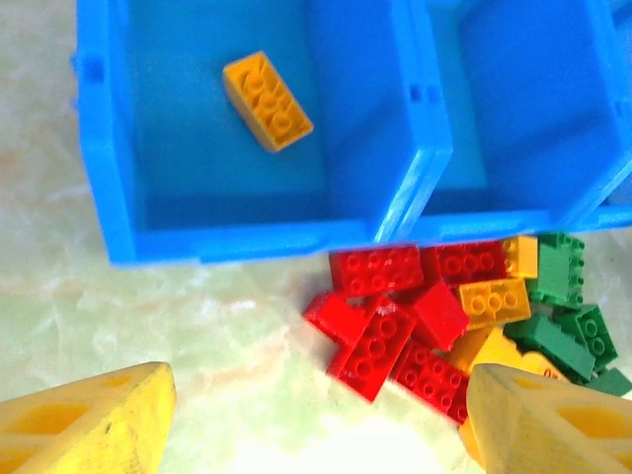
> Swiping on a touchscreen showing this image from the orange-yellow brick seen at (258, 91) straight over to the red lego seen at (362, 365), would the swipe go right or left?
Right.
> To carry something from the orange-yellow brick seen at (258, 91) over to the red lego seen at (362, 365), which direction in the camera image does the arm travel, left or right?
Right.
